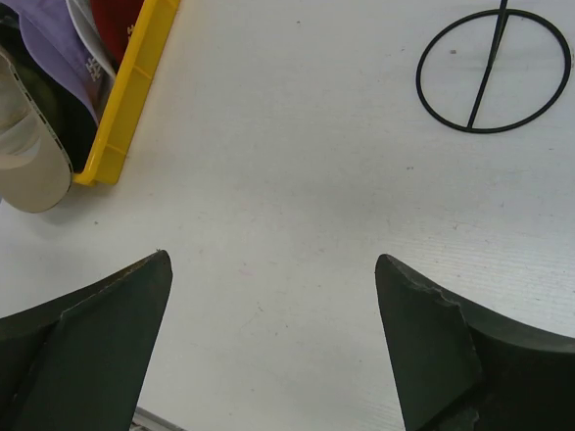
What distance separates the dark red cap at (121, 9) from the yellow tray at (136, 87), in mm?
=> Straight line: 117 millimetres.
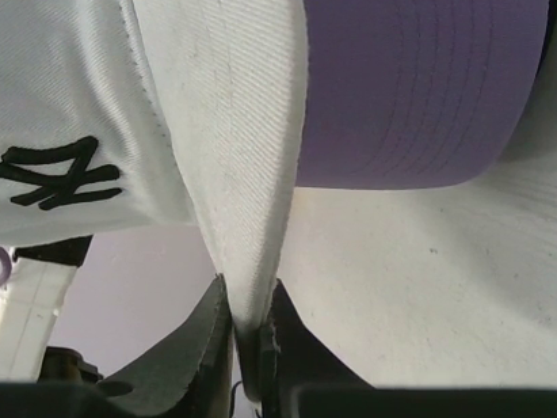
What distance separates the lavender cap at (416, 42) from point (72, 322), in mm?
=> Straight line: 965 millimetres.
